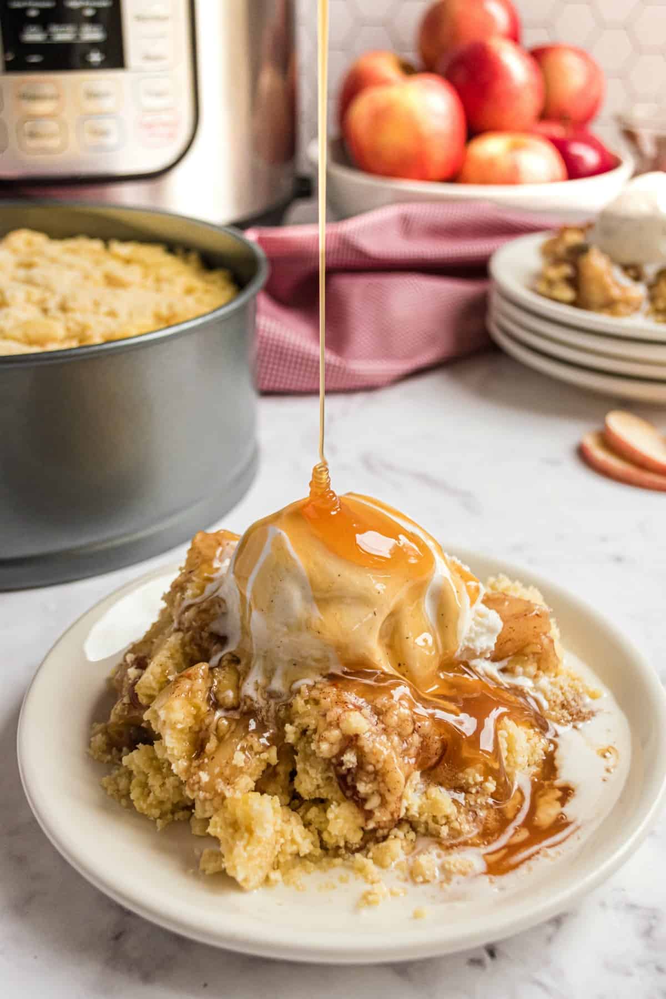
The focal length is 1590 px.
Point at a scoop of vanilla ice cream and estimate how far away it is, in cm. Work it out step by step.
Pixel: (347, 599)
Opposite edges: (223, 598), (497, 615)
Apparent span = √((497 - 223)² + (615 - 598)²) = 275 px
True span ≈ 7.3 cm
Distance from the camera = focal length × true span / apparent span = 1590 × 7.3 / 275 = 42.2 cm
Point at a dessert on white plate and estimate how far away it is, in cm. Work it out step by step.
Pixel: (347, 705)
Opposite edges: (115, 674), (614, 749)
Apparent span = √((614 - 115)² + (749 - 674)²) = 505 px
True span ≈ 13.3 cm
Distance from the camera = focal length × true span / apparent span = 1590 × 13.3 / 505 = 41.9 cm
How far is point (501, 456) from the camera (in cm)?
59.0
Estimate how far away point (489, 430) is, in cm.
60.8
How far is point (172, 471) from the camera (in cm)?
51.7
